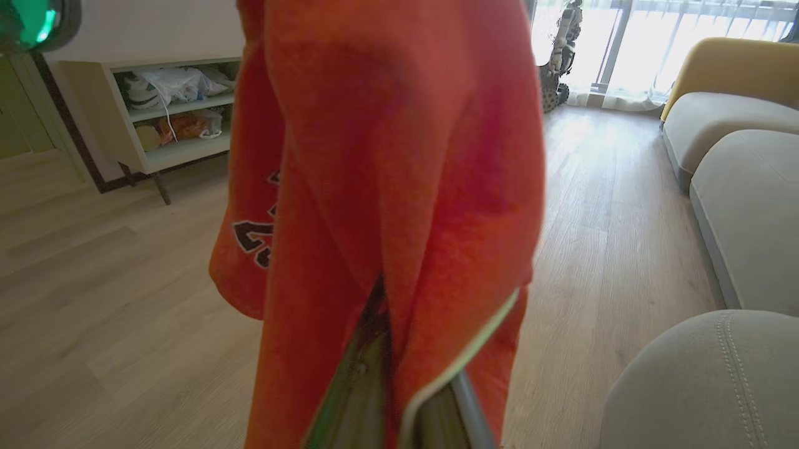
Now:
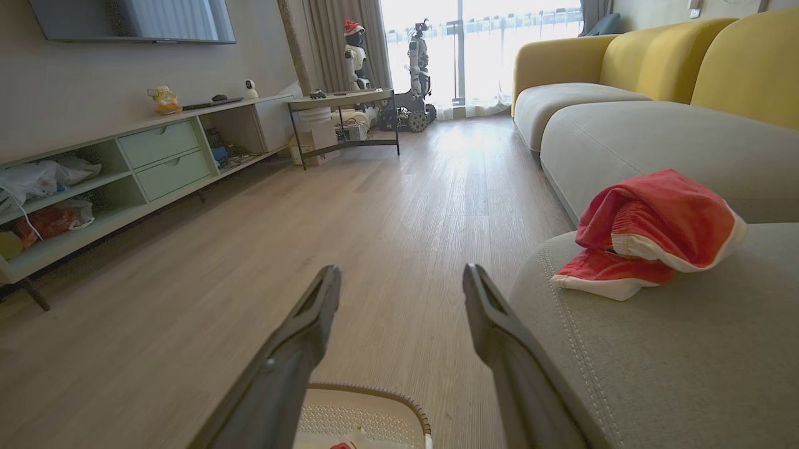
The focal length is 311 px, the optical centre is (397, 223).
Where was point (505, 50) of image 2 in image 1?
[676, 40]
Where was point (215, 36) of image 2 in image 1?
out of view
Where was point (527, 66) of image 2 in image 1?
[701, 65]
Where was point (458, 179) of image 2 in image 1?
[577, 180]
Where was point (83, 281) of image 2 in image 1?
[205, 183]
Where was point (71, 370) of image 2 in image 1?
[182, 261]
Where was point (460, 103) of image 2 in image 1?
[600, 91]
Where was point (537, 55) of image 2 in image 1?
[719, 54]
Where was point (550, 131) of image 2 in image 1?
[718, 154]
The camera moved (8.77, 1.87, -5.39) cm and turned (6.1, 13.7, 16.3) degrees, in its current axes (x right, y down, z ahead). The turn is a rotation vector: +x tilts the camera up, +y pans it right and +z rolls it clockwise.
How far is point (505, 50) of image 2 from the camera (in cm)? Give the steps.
Match in image 1: (676, 40)
Lens distortion: too large to triangulate
Depth ~ 338.6 cm
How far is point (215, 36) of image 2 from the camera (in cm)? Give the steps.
Match in image 1: out of view, so can't triangulate
Depth ~ 218.3 cm
